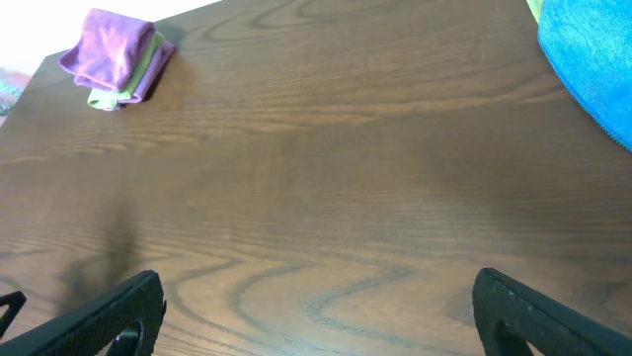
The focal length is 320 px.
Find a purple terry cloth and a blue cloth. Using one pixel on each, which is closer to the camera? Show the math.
Purple terry cloth: at (102, 59), depth ~ 56.4 cm
Blue cloth: at (585, 30), depth ~ 32.9 cm
Comparison: 32.9 < 56.4
Closer: blue cloth
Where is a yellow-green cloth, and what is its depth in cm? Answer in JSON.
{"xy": [104, 100], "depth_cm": 58.6}
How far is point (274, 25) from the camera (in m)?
0.557
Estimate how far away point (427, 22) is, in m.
0.430
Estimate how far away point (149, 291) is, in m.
0.090
